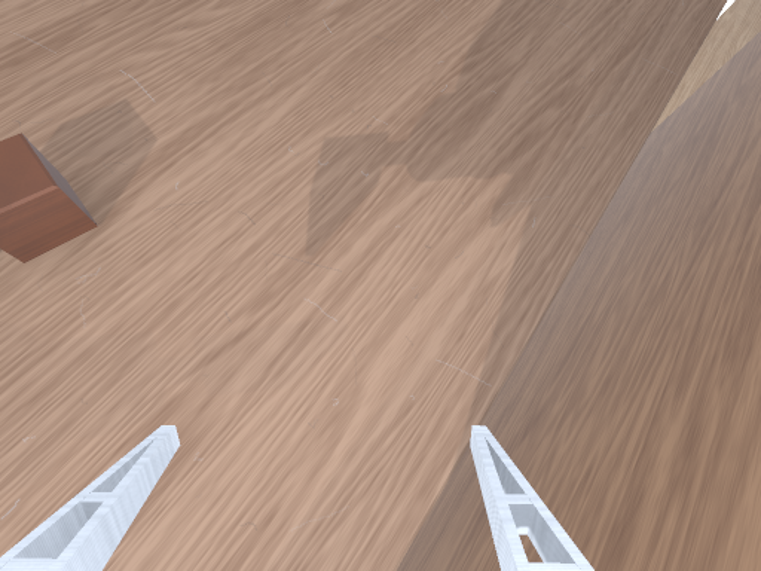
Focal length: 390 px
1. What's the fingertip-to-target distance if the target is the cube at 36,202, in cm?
18.1 centimetres
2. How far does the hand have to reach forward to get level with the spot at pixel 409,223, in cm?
15.1 centimetres
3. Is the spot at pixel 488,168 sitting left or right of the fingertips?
Right
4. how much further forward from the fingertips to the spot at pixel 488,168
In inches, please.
7.6 inches
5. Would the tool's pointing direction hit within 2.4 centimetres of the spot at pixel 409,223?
Nope
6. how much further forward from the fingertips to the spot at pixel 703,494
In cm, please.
16.7 centimetres
